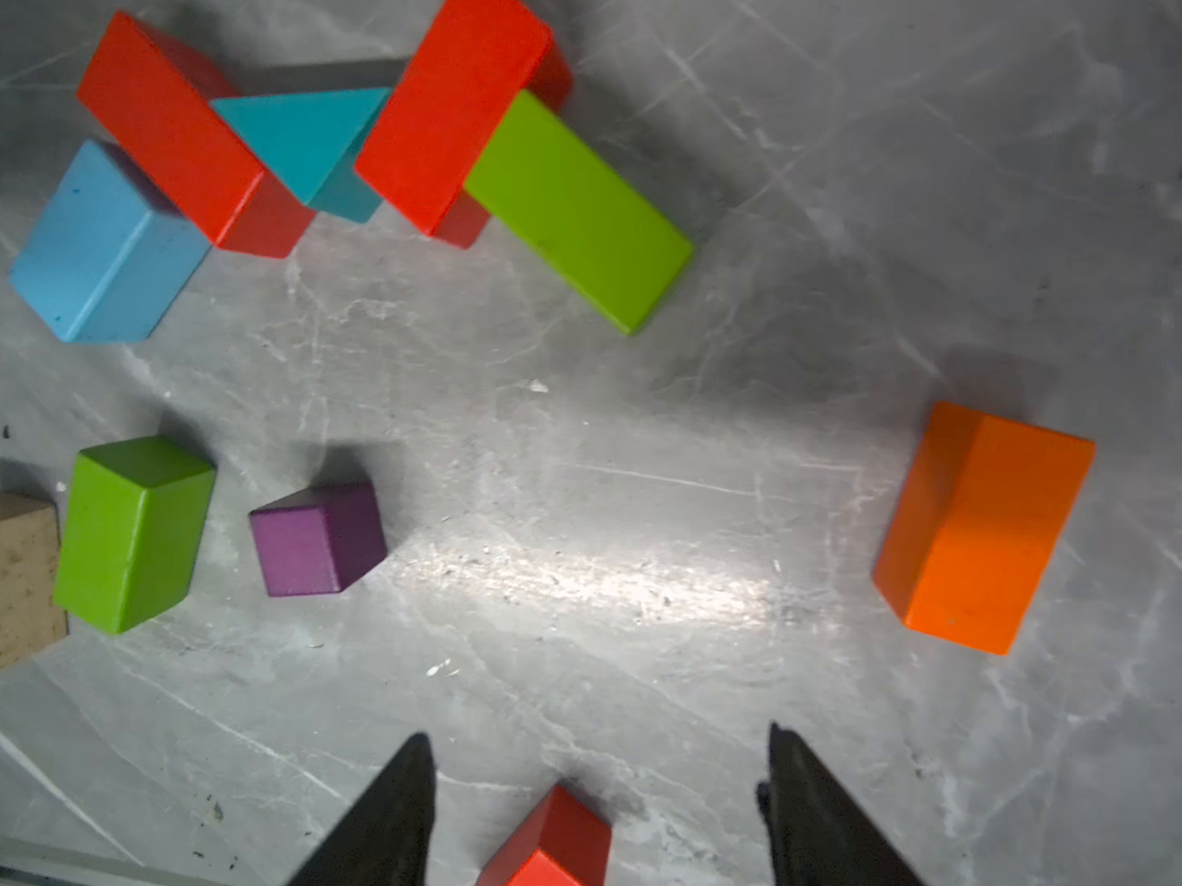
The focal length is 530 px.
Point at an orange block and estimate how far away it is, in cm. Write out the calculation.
Location: (995, 478)
Edge pixels: (936, 634), (1018, 421)
Apparent span = sqrt((1018 - 936)^2 + (634 - 421)^2) = 228 px
Real span ≈ 5.9 cm
Distance = focal length * real span / apparent span = 530 * 5.9 / 228 = 13.7 cm
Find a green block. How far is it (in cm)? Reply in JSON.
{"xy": [141, 487], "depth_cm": 18.8}
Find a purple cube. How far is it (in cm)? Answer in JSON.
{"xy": [316, 531], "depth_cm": 18.0}
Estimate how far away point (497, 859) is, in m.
0.22
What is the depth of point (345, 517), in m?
0.19
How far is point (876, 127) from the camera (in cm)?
15.6
